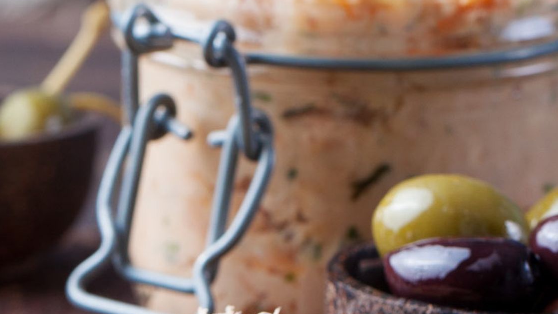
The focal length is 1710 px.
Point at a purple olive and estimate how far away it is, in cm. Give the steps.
Position in the image: (467, 273)
Edges: (384, 267), (542, 279)
Size in pixels = √((542 − 384)² + (279 − 267)²) = 158 px
Physical size ≈ 2.7 cm
Depth = focal length × physical size / size in pixels = 1710 × 2.7 / 158 = 29.2 cm
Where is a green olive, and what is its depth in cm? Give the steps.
Position in the image: (445, 212)
Edges: (374, 214), (518, 209)
Size in pixels = √((518 − 374)² + (214 − 209)²) = 144 px
Physical size ≈ 2.6 cm
Depth = focal length × physical size / size in pixels = 1710 × 2.6 / 144 = 30.9 cm
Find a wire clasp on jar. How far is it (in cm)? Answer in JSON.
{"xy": [131, 165], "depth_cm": 35.0}
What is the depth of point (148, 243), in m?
0.370
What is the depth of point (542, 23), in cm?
33.9
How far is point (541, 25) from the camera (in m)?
0.338
